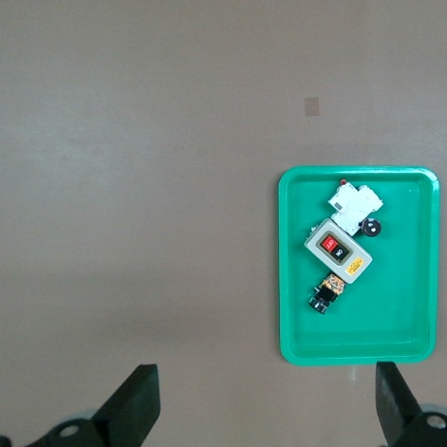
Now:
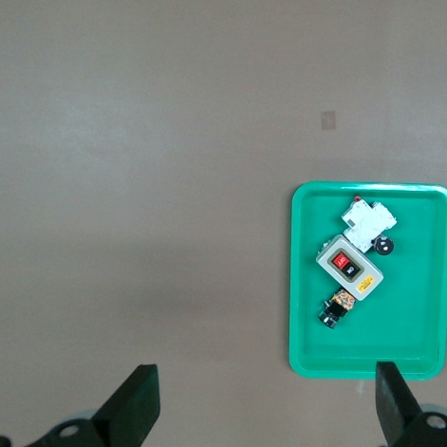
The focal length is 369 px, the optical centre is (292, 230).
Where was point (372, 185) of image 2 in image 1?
[357, 169]
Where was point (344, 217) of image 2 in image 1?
[331, 201]
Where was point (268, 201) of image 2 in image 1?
[254, 188]
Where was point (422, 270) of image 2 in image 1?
[410, 252]
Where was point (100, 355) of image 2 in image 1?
[83, 354]
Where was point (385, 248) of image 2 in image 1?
[373, 229]
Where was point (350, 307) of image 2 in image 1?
[340, 291]
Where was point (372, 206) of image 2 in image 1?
[358, 189]
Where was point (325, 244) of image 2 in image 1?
[312, 228]
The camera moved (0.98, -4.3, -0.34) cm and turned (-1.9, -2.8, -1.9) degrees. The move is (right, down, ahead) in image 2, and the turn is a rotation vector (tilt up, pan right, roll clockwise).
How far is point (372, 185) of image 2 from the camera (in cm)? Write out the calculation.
Match in image 1: (357, 169)
Lens distortion: small
Without the rotation = (357, 169) rotated by (1.9, 2.8, 1.9) degrees = (378, 158)
Disparity in y = 158 - 185 = -27 px
Pixels from centre = 158 - 230 = -72 px
Depth = (focal length · move down - pixels from centre · move ahead) / disparity = (369 · (-4.3) - (-72) · (-0.34)) / (-27) = (-1586.7 - 24.48) / (-27) = -1611.18 / (-27) = 59.7 cm
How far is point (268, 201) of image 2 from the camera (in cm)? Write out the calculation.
Match in image 1: (254, 188)
Lens distortion: small
Without the rotation = (254, 188) rotated by (1.9, 2.8, 1.9) degrees = (274, 175)
Disparity in y = 175 - 201 = -26 px
Pixels from centre = 175 - 230 = -55 px
Depth = (focal length · move down - pixels from centre · move ahead) / disparity = (369 · (-4.3) - (-55) · (-0.34)) / (-26) = (-1586.7 - 18.7) / (-26) = -1605.4 / (-26) = 61.7 cm
